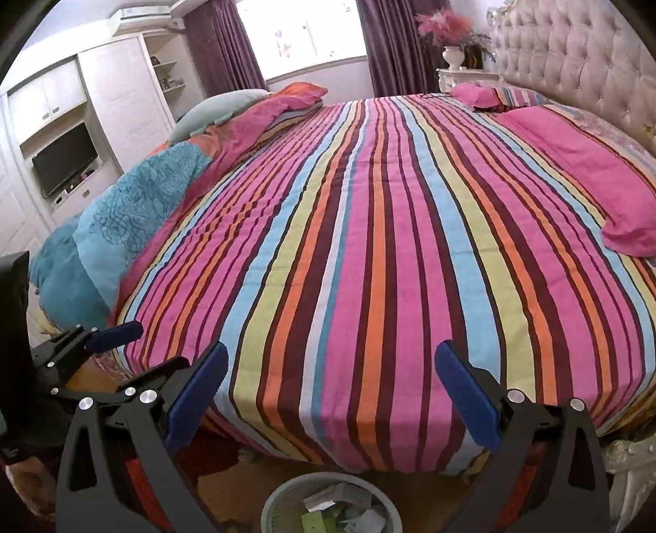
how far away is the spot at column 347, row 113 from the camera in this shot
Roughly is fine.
About 102 cm.
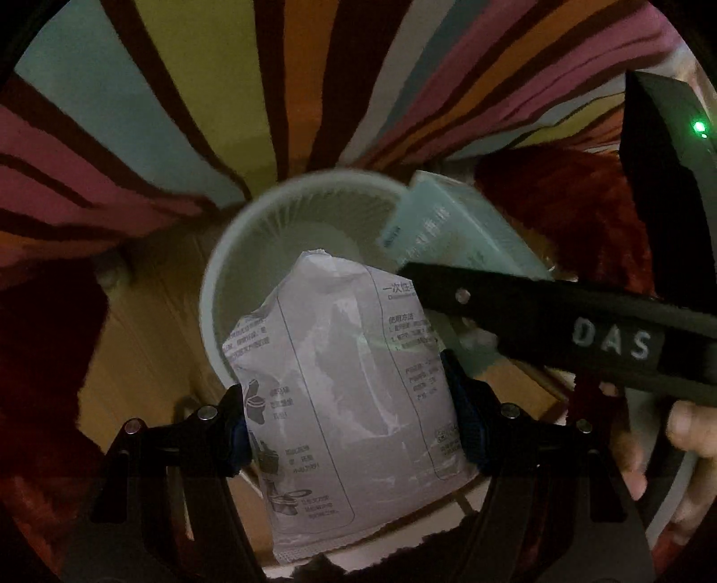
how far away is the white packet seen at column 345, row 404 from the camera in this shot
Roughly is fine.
About 7 cm.
